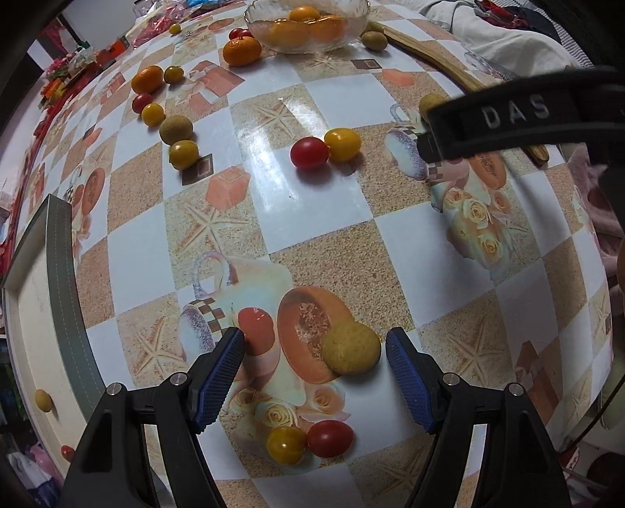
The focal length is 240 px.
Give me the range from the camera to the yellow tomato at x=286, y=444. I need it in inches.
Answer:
Around 3.8in
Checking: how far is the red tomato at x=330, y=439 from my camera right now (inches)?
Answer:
Around 3.8in
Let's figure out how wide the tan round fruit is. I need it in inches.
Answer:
Around 1.1in
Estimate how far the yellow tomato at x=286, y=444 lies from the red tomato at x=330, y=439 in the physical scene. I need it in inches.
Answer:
Around 0.9in
